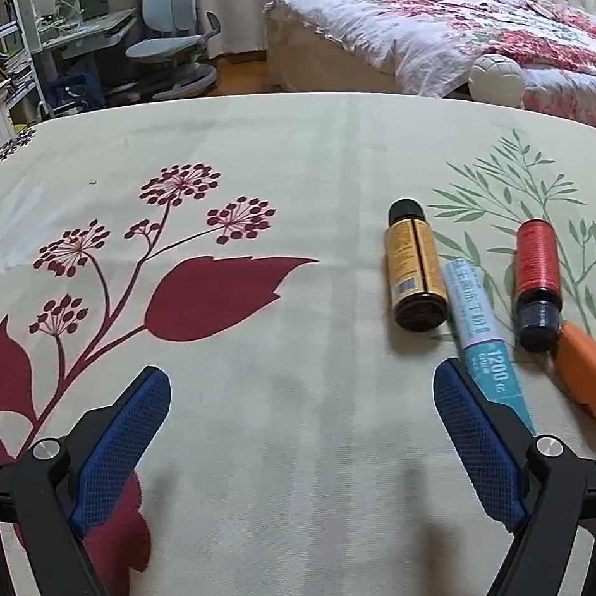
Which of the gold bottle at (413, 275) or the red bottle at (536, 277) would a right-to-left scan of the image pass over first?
the red bottle
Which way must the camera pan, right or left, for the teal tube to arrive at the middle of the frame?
right
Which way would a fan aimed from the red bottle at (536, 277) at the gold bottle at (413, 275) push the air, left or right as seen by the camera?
left
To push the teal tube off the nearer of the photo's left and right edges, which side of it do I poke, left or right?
left
